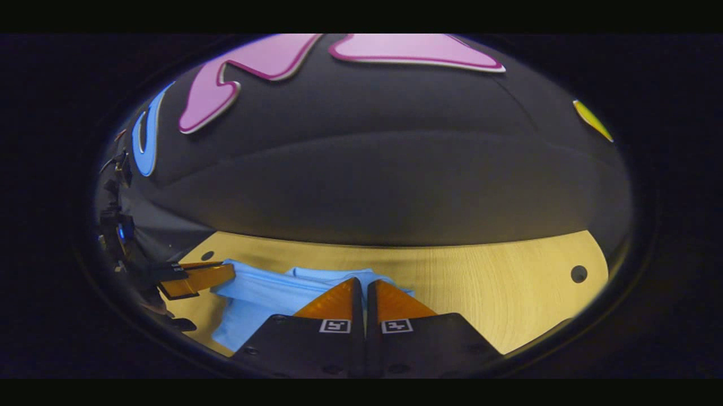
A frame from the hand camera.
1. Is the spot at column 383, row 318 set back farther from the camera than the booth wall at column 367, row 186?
No.
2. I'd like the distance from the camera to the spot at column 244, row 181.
22.0 cm from the camera.
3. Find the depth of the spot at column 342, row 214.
Approximately 25.0 cm.
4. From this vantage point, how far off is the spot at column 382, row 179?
About 18.5 cm.
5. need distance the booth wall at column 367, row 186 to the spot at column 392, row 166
Just about 4.2 cm.
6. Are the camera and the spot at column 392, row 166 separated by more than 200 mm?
No.
